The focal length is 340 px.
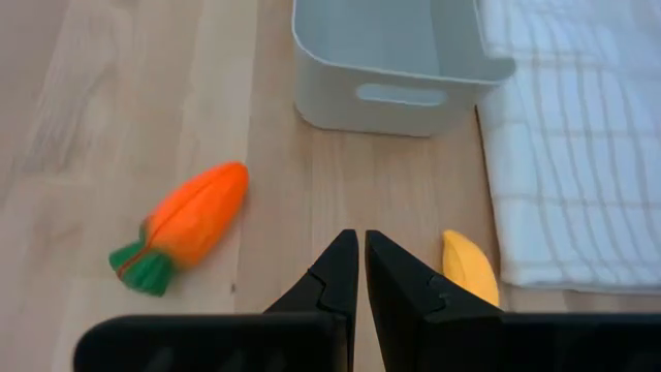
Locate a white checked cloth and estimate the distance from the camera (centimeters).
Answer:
(578, 155), 27.1 centimeters

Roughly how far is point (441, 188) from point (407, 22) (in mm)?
159

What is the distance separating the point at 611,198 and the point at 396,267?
0.911ft

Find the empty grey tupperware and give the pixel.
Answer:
(392, 62)

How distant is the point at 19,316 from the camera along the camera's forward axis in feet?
0.60

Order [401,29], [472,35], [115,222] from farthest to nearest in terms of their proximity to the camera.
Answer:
[401,29]
[472,35]
[115,222]

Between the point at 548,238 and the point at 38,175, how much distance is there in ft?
1.11

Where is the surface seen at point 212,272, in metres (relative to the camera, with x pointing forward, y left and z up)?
(0.207, 0.075, -0.051)

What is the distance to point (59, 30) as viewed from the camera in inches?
9.58

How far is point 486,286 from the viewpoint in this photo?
209mm

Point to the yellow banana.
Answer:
(470, 270)

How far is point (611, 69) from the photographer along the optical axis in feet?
0.98

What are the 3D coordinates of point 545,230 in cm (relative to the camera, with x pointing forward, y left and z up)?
(23.3, -14.9, -2.9)

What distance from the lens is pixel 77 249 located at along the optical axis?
0.651ft

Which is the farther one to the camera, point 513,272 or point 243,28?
point 243,28

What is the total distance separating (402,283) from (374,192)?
0.575 feet

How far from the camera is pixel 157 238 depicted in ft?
0.59

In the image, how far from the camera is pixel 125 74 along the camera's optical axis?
0.791 ft

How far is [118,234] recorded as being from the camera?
0.672 feet

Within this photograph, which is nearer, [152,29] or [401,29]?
[152,29]
